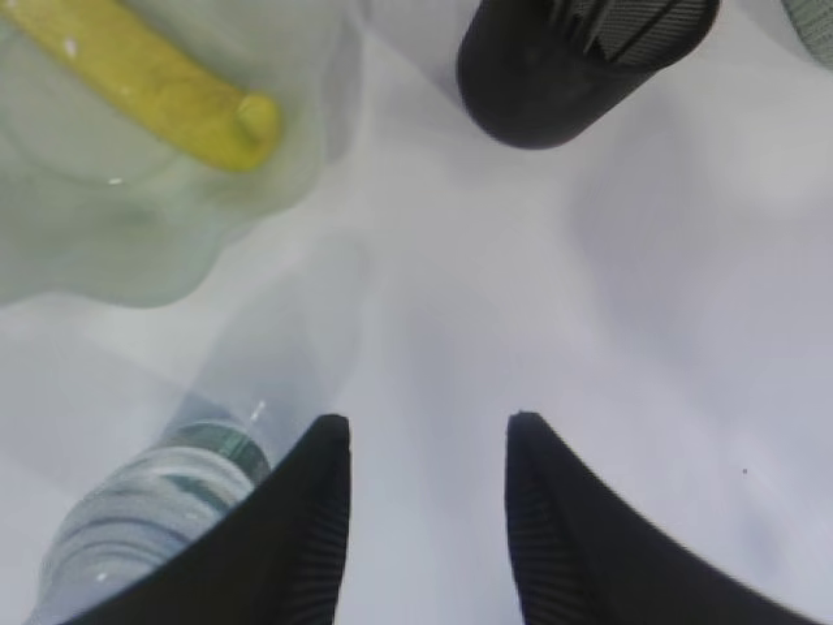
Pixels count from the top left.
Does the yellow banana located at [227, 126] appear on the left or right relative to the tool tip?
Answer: Left.
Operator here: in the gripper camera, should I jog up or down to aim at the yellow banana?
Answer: Up.
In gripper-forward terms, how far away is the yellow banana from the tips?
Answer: Approximately 15.2cm.
